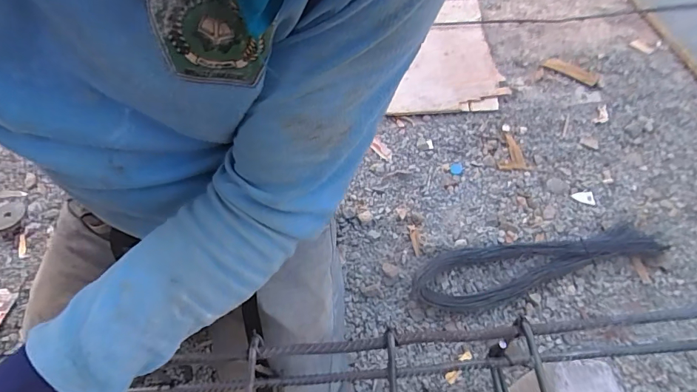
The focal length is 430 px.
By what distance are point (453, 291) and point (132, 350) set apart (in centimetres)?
55.4

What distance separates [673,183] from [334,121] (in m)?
0.866

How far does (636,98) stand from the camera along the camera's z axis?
3.156ft

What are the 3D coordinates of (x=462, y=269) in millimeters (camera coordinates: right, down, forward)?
(200, 130, 749)

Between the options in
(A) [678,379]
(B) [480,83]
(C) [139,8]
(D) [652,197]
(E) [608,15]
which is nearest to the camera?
(C) [139,8]

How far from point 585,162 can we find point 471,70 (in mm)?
337

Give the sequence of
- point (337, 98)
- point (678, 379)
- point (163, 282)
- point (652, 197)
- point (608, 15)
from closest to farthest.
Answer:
point (337, 98), point (163, 282), point (678, 379), point (652, 197), point (608, 15)

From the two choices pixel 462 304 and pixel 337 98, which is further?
pixel 462 304

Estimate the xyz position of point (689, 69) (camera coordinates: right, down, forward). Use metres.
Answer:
(0.792, -0.293, 0.989)

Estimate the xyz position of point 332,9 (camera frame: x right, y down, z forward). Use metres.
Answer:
(-0.008, -0.091, 0.208)

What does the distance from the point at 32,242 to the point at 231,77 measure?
2.836 ft

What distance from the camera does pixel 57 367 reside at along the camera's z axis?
0.888 feet

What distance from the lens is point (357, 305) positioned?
0.735 m

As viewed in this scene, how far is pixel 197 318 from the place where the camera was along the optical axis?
30.8 centimetres

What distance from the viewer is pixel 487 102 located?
0.968 metres

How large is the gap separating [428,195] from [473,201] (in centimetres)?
9.0

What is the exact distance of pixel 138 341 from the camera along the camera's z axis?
291 millimetres

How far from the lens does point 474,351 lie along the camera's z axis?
674 mm

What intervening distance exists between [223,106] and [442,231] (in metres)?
0.622

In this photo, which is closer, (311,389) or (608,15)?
(311,389)

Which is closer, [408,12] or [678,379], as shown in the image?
[408,12]

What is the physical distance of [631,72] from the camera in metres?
1.018

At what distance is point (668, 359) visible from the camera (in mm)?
650
